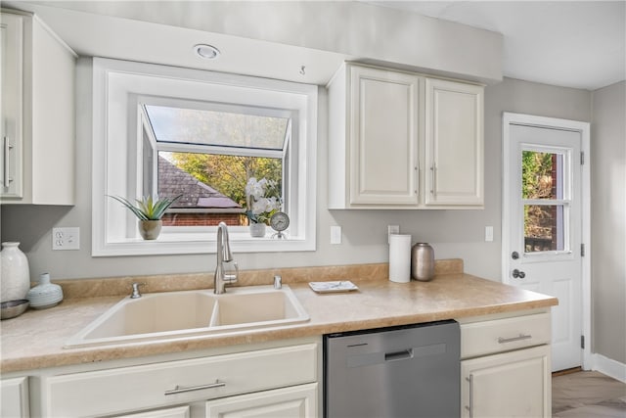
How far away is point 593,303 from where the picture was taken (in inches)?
98.5

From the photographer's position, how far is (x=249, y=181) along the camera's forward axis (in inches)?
74.7

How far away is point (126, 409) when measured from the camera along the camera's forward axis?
939 millimetres

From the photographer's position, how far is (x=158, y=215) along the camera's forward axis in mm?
1616

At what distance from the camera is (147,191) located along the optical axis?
1.77m

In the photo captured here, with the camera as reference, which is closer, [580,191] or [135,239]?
[135,239]

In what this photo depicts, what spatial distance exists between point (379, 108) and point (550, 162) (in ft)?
5.98

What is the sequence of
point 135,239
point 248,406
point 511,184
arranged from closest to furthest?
point 248,406, point 135,239, point 511,184

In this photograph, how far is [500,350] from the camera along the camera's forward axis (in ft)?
4.45

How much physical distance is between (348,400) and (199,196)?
137 centimetres

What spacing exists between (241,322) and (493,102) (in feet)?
7.57

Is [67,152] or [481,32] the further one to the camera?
[481,32]

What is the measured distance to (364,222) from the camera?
190cm

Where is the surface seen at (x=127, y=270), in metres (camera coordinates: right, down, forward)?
(-0.94, 0.31, 1.53)

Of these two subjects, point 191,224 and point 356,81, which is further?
point 191,224

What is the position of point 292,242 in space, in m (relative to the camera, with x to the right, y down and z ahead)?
(-0.12, 0.20, 1.77)

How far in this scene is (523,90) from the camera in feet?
7.68

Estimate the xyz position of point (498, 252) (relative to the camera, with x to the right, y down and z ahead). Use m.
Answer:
(1.38, 0.32, 2.24)

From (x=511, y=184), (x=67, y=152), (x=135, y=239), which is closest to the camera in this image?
(x=67, y=152)

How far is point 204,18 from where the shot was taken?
49.7 inches

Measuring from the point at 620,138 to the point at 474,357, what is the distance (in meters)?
2.33

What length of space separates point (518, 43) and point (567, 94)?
1038mm

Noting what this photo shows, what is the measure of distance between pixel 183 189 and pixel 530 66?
2515mm
